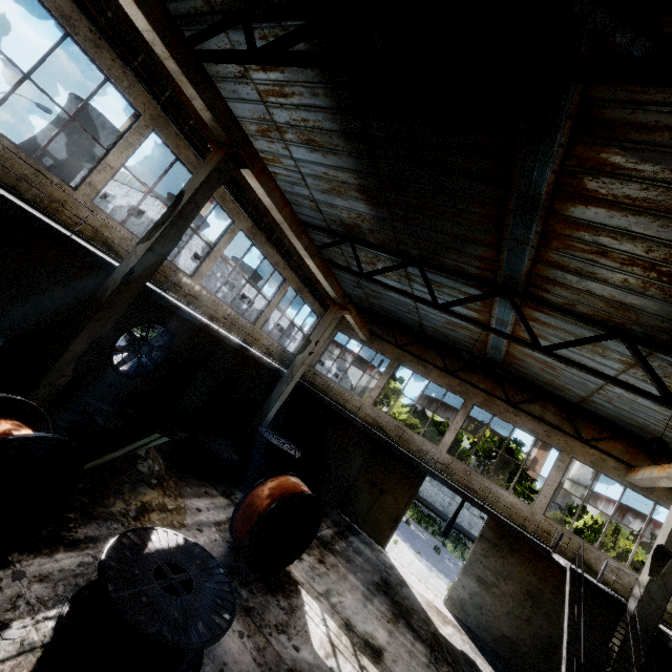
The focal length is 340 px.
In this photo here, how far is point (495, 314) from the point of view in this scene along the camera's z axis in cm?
1162

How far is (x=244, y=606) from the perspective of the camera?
6.54 m

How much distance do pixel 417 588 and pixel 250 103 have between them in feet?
56.8

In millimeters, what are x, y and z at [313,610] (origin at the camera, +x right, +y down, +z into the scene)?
(-521, 6336, 7754)

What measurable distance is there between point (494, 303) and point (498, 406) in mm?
6229

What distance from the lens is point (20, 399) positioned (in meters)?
4.32

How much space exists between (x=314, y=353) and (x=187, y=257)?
27649mm

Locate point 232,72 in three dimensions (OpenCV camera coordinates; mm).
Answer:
(-2568, -6532, 8344)

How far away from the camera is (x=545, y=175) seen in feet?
20.0

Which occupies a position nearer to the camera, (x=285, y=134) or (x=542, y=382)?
(x=285, y=134)

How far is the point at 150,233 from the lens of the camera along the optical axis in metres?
7.55

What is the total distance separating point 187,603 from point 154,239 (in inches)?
262

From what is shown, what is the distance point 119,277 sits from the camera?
284 inches

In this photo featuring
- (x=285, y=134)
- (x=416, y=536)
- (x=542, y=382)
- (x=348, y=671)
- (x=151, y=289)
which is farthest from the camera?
(x=416, y=536)

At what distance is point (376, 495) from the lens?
51.4ft

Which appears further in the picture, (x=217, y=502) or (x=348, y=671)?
(x=217, y=502)

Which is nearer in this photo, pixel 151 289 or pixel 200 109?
pixel 200 109

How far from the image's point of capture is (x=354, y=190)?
984cm

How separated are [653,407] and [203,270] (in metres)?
15.7

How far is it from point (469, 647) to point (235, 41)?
60.1 ft

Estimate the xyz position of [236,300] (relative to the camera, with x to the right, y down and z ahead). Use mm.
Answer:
(-12957, -4593, 43875)

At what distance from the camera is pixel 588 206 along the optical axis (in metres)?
6.10

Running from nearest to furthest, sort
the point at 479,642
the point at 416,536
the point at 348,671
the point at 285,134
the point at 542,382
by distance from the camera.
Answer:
the point at 348,671 < the point at 285,134 < the point at 479,642 < the point at 542,382 < the point at 416,536
